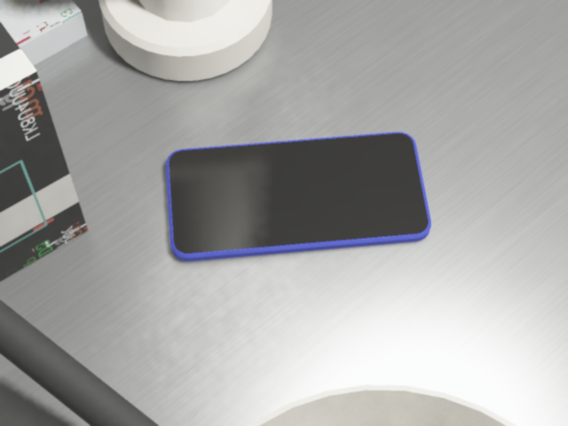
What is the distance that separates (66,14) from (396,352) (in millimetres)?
311

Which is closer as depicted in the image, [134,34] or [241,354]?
[241,354]

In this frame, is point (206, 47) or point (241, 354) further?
point (206, 47)

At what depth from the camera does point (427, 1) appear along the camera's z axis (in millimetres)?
733

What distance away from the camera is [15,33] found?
0.68 m

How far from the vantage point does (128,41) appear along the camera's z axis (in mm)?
674

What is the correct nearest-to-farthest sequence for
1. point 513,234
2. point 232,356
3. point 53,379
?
point 53,379
point 232,356
point 513,234

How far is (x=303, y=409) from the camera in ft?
1.79

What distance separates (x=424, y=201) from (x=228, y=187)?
12.3cm

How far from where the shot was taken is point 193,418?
58.7 centimetres

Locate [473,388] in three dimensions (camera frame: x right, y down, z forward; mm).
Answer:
(109, 101, 598)

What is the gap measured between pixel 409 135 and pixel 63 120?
0.23 metres

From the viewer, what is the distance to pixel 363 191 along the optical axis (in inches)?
25.56

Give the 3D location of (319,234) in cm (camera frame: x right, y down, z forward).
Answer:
(2.1, 1.3, 63.4)

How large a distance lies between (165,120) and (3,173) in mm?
161

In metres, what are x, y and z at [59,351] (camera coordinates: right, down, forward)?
(-0.117, 0.072, 0.541)

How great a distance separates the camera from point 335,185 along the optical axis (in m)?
0.65

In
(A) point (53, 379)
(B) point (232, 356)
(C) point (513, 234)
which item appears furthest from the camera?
(C) point (513, 234)

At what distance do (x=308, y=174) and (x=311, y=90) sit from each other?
7.0cm

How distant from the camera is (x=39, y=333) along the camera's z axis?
54.5 cm

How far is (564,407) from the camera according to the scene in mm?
593

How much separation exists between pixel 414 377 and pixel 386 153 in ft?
0.48
